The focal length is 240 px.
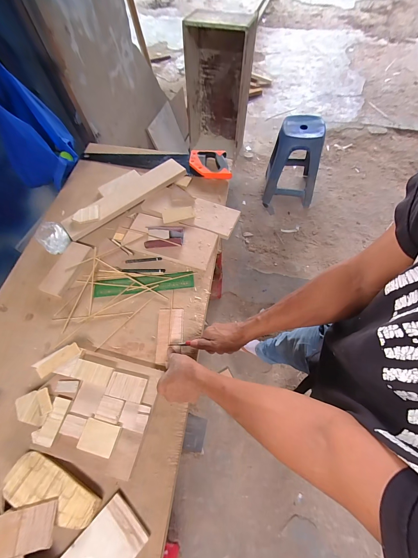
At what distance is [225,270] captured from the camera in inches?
59.77

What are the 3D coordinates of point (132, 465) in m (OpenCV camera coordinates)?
(-0.141, 0.342, 0.426)

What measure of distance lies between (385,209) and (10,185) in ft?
7.03

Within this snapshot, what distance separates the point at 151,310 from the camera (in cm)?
58.5

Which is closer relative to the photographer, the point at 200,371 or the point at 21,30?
the point at 200,371

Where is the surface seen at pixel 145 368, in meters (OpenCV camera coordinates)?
(-0.139, 0.195, 0.511)

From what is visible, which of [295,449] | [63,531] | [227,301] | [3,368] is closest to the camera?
[295,449]

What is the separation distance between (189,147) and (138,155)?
1.29 m

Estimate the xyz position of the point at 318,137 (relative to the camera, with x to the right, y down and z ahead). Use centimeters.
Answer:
(64.2, -82.6, 142.2)

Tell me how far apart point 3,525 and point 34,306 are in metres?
0.40

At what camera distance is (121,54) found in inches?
47.30

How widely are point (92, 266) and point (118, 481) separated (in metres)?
0.47

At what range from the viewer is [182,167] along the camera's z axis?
0.77 m

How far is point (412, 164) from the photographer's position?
1.84 metres

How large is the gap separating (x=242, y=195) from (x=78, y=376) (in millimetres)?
1659

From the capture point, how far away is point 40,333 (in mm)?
554

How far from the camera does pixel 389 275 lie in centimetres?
30.6

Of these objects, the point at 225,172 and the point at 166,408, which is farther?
the point at 225,172

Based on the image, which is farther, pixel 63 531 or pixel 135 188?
pixel 135 188

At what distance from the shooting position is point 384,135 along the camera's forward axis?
2101 millimetres

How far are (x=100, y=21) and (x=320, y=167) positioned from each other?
1668 mm

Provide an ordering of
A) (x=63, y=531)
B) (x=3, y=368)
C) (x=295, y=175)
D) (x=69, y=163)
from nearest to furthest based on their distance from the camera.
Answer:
(x=63, y=531) → (x=3, y=368) → (x=69, y=163) → (x=295, y=175)

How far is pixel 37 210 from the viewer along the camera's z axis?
95.8cm
